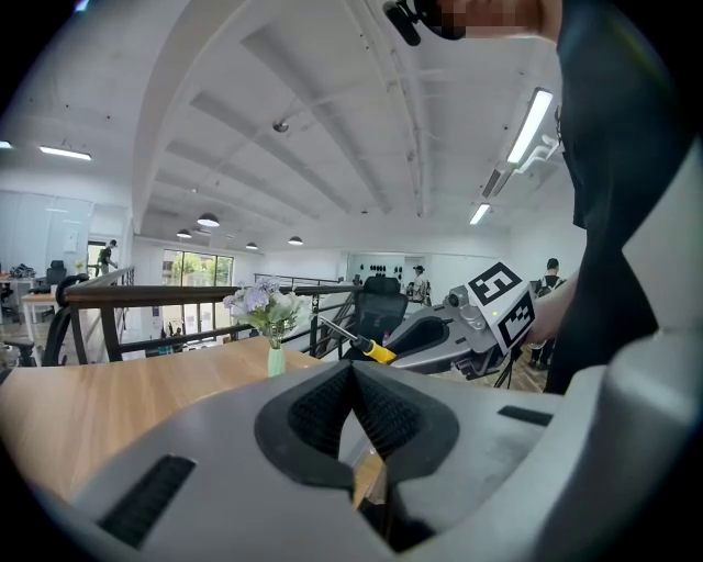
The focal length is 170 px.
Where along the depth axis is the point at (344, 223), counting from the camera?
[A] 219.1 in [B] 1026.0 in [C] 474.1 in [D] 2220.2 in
A
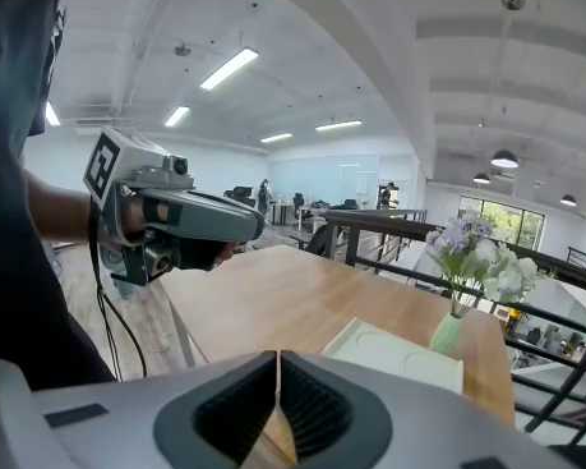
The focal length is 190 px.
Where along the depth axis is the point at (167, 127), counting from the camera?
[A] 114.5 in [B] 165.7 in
B
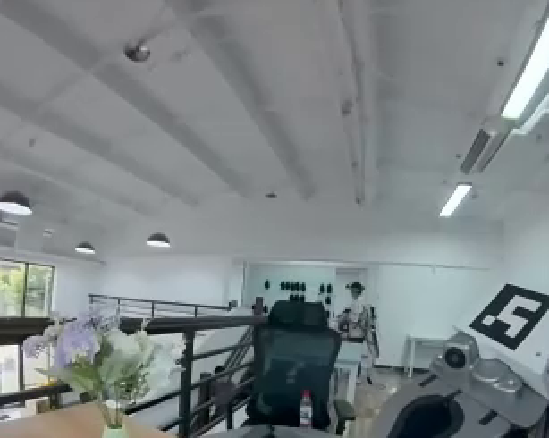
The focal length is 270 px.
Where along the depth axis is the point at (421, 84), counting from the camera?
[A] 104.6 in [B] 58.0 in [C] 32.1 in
A
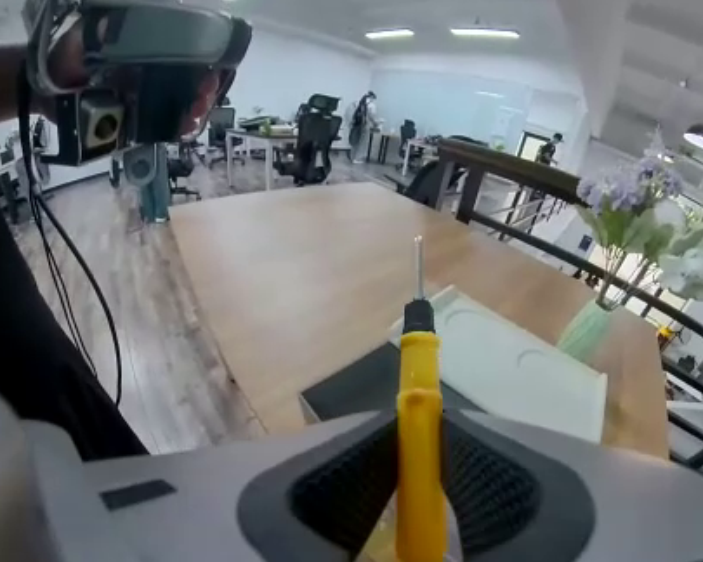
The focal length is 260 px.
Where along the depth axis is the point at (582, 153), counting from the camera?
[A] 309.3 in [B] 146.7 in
B
